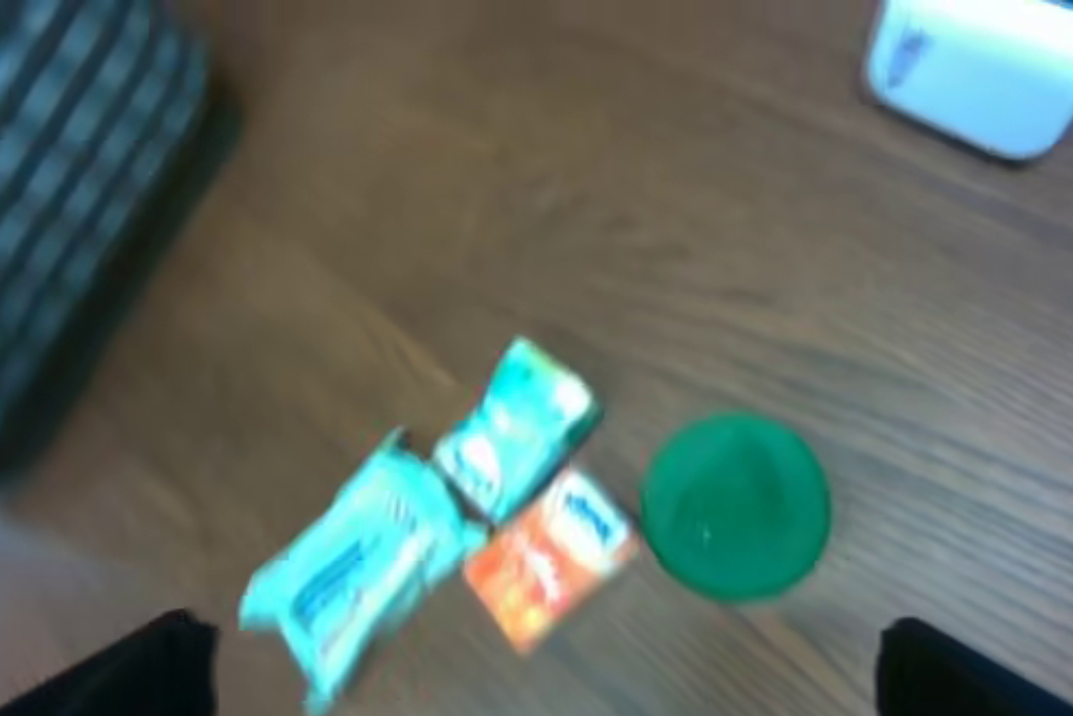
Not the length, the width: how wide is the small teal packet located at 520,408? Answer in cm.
5.0 centimeters.
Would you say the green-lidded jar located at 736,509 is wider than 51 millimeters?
Yes.
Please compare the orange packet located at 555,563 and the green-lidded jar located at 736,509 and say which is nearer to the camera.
The green-lidded jar.
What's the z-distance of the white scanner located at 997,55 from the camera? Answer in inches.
11.3 inches.
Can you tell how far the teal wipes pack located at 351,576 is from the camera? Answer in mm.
351 millimeters.
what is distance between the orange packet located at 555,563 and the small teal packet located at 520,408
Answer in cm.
7.4 centimeters.
